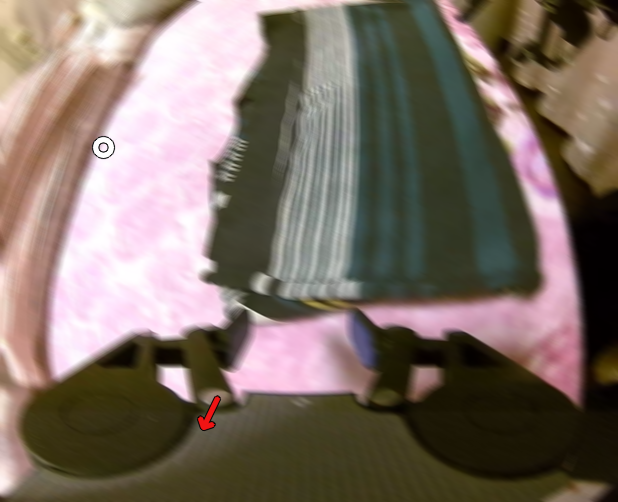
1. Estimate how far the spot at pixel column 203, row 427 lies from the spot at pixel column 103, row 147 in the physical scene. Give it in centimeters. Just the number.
64.3
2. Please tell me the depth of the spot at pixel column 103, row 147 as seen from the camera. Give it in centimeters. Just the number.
47.6
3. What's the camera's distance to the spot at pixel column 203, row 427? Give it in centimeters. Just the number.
5.1
